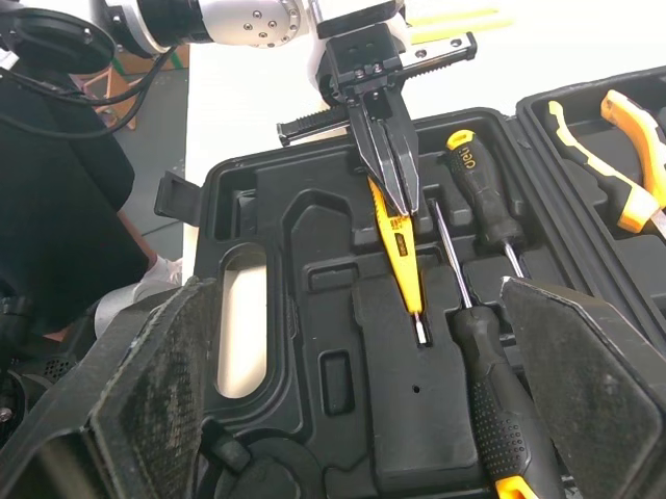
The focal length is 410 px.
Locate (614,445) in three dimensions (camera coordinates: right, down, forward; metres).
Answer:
(0.043, 0.030, 0.062)

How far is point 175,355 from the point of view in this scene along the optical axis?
7.0 centimetres

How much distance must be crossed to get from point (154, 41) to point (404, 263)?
235mm

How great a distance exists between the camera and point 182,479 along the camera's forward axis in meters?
0.071

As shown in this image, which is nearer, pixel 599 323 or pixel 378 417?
pixel 599 323

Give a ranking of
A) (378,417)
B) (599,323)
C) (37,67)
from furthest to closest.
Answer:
(37,67) > (378,417) > (599,323)

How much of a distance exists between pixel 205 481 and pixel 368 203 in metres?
0.160

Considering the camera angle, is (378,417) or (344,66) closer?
(378,417)

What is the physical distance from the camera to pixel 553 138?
232 millimetres

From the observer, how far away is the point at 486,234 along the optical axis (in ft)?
0.687

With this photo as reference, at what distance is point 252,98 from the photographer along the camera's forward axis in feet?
1.144

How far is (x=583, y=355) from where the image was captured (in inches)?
2.70

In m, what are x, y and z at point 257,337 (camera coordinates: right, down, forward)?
(-0.039, 0.046, 0.213)

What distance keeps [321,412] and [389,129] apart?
150mm

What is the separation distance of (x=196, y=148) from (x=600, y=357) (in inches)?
12.23

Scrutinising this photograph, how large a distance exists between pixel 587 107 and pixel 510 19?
0.145 m

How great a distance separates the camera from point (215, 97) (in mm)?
361

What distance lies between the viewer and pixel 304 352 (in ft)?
0.644

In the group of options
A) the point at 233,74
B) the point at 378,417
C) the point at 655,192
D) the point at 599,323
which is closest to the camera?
the point at 599,323

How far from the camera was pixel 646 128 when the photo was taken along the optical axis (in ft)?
0.719

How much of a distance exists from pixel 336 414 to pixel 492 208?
130mm

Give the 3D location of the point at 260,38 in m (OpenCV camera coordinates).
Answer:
(-0.049, -0.147, 0.283)
